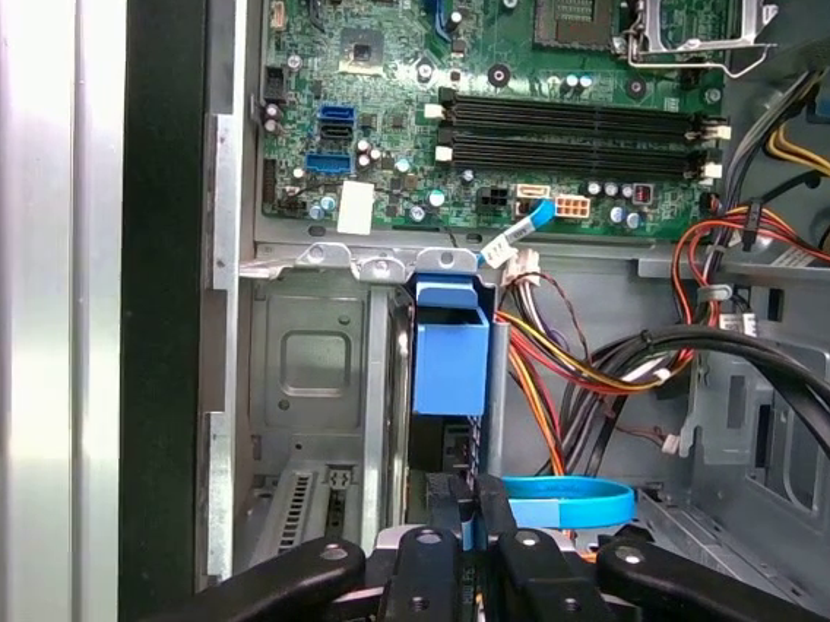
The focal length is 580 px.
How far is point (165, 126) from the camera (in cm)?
13.9
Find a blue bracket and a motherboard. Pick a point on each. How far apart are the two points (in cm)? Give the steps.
Blue bracket: pixel (452, 336), depth ≈ 16.5 cm
Motherboard: pixel (449, 70), depth ≈ 30.0 cm
Difference in the image plane ≈ 12.5 cm
Depth difference = 30.0 - 16.5 = 13.5 cm
Total distance = sqrt(difference in the image plane^2 + depth difference^2) = sqrt(12.5^2 + 13.5^2) = 18.4 cm
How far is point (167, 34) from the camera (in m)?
0.14
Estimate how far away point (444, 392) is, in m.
0.17
